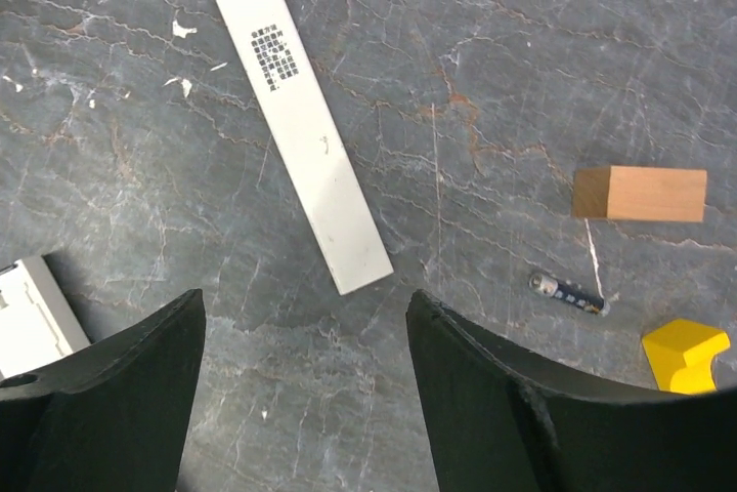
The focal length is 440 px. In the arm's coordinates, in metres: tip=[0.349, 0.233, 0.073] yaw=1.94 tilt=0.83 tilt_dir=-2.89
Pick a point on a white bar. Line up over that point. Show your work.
White bar: pixel (290, 97)
Spot straight below the gripper: (290, 273)
Error right in the image ≈ -0.001 m
Error up in the image ≈ 0.082 m
Image right, in the arm's axes = (cos(yaw), sin(yaw)) = (cos(1.94), sin(1.94)) = (-0.361, 0.933)
Image up, in the arm's axes = (-sin(yaw), cos(yaw)) = (-0.933, -0.361)
Move = error right · image right + error up · image up = -0.001 · (-0.361, 0.933) + 0.082 · (-0.933, -0.361) = (-0.076, -0.031) m
Goal = tip + move = (0.349, 0.233) + (-0.076, -0.031) = (0.273, 0.202) m
Length of the move = √((-0.076)² + (-0.031)²) = 0.082 m
Lined up to begin with (within 0.02 m)? 0.082 ≥ 0.02, so no
